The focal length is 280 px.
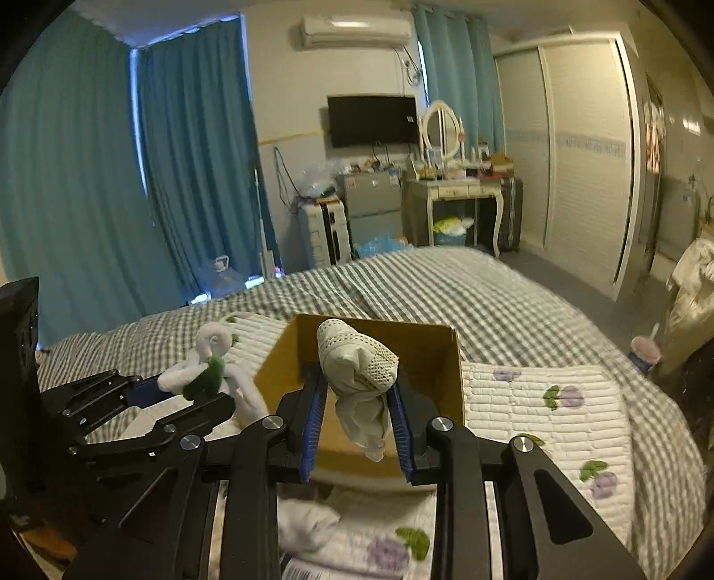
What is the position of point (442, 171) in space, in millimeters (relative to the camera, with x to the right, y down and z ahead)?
(678, -1003, 1921)

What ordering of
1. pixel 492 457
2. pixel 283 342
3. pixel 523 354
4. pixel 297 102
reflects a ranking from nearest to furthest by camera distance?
pixel 492 457 < pixel 283 342 < pixel 523 354 < pixel 297 102

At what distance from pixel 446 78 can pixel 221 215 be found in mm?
2267

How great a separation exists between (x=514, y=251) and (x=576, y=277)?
68.3cm

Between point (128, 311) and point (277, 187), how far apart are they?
1.388 m

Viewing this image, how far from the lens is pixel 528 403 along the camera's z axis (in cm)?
31.5

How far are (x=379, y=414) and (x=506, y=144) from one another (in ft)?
9.747

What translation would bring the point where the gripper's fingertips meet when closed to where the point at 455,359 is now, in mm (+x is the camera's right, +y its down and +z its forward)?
(115, 33, 169)

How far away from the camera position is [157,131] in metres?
1.417

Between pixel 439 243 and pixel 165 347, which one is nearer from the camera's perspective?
pixel 165 347

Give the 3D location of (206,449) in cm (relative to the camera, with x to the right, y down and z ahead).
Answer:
(-4.5, 4.5, 6.5)

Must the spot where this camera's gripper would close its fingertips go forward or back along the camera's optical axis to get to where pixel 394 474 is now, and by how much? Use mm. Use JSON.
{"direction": "forward", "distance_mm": 85}

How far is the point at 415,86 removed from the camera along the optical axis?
1778 millimetres

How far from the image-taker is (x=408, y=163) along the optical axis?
2.031 meters

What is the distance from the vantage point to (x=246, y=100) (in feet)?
5.182

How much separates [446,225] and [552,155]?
1194 millimetres

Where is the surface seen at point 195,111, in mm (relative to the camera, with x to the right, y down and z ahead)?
(-1235, -1453, 1477)

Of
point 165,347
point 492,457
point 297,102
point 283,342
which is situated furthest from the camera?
point 297,102

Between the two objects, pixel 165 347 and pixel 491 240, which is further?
pixel 491 240

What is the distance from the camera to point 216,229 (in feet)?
6.449

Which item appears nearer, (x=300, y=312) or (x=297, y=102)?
(x=300, y=312)

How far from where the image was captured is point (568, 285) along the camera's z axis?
1.673 metres

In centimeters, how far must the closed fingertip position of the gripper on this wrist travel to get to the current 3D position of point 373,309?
41.0

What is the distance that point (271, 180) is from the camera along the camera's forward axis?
6.244 feet

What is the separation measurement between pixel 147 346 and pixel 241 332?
0.246 meters

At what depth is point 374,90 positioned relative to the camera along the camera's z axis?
1.734m

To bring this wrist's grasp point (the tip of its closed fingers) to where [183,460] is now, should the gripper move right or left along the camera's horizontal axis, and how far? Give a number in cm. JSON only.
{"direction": "left", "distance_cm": 4.9}
